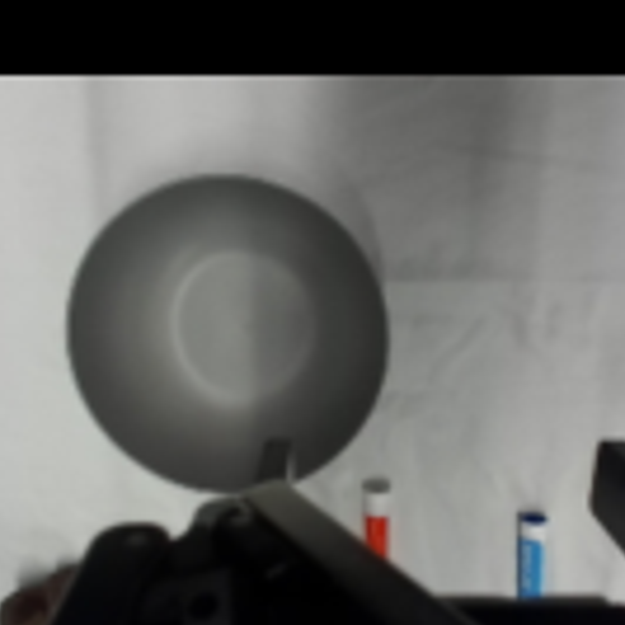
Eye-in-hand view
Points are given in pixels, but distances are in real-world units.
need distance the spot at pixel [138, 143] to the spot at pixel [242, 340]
133 millimetres.
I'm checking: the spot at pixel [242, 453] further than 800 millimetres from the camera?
No.
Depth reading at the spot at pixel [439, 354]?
359 millimetres.
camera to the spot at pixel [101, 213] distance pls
364 millimetres.
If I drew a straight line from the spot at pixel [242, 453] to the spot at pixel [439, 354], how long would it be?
139 millimetres.
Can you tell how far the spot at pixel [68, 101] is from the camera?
358 millimetres.
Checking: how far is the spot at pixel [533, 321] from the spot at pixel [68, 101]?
311 millimetres.
